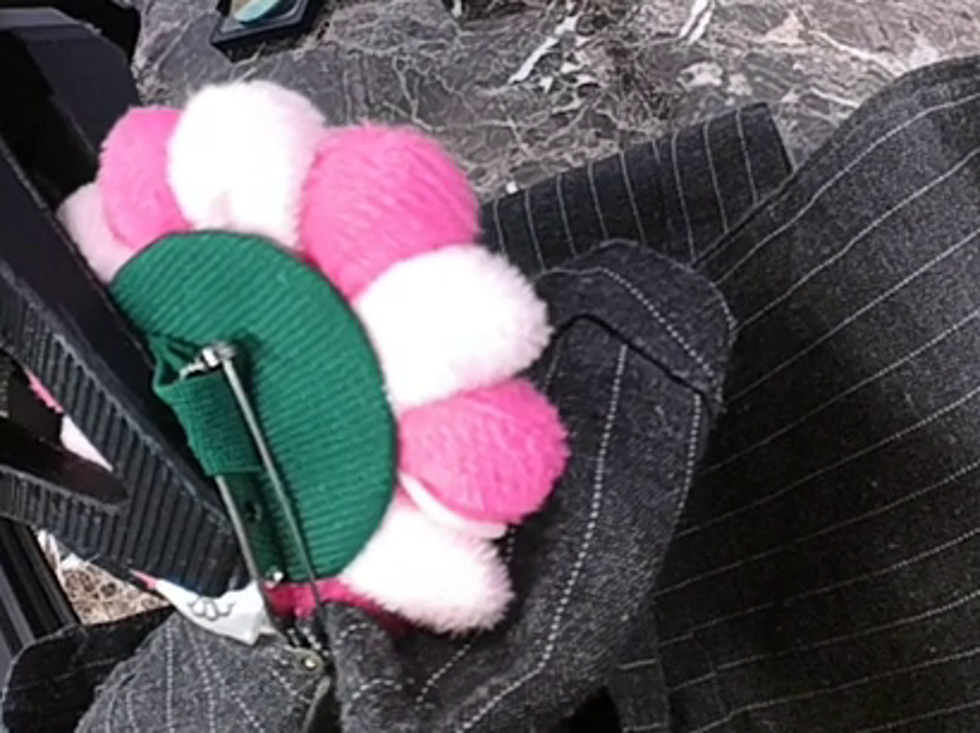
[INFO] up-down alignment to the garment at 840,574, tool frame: 0.029 meters down
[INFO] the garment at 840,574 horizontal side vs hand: right
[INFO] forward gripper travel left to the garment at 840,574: 0.037 meters
